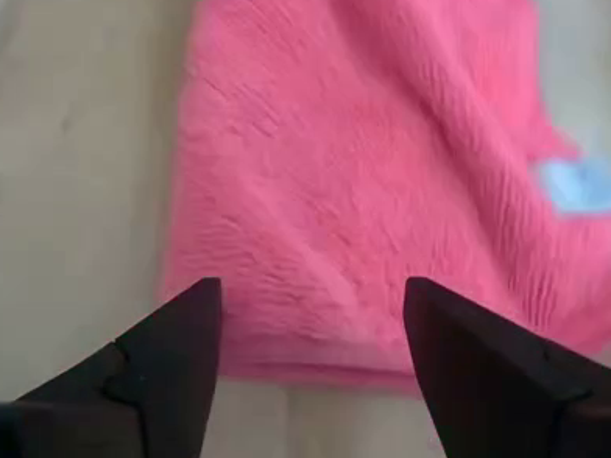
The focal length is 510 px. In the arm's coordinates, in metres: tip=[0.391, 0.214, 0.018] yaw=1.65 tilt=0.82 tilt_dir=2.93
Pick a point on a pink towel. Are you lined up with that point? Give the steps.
Pink towel: pixel (368, 136)
Spot straight below the gripper: (291, 315)
Offset right in the picture ≈ 0.027 m
Offset up in the picture ≈ 0.059 m
Picture right, in the arm's axes = (cos(yaw), sin(yaw)) = (cos(1.65), sin(1.65)) = (-0.079, 0.997)
Picture up, in the arm's axes = (-sin(yaw), cos(yaw)) = (-0.997, -0.079)
Move = offset right × picture right + offset up × picture up = 0.027 × (-0.079, 0.997) + 0.059 × (-0.997, -0.079) = (-0.061, 0.022) m
New position = tip + move = (0.391, 0.214) + (-0.061, 0.022) = (0.330, 0.236) m
Distance to move = √((-0.061)² + 0.022²) = 0.065 m
Lined up (within 0.02 m)? 0.065 ≥ 0.02, so no
